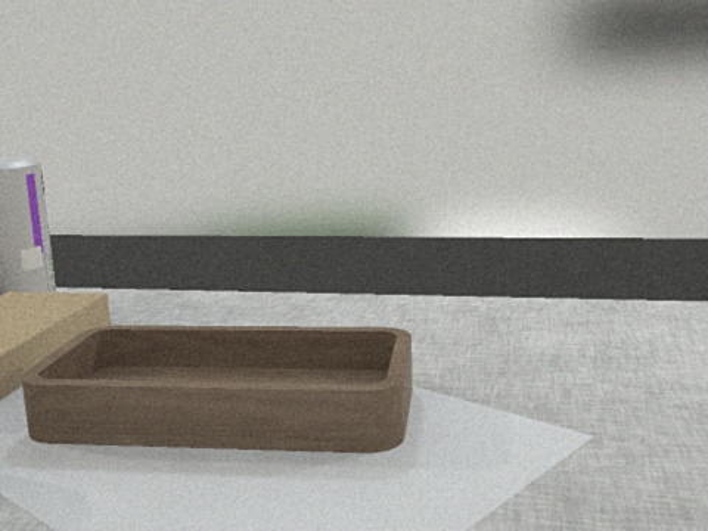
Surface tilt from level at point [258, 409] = 90°
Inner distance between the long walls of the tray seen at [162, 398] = 85 millimeters
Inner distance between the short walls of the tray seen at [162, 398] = 185 millimeters
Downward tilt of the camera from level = 13°
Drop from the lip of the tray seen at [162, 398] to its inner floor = 24 millimeters
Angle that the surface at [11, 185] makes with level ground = 90°
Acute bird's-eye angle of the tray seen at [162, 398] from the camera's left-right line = 7°
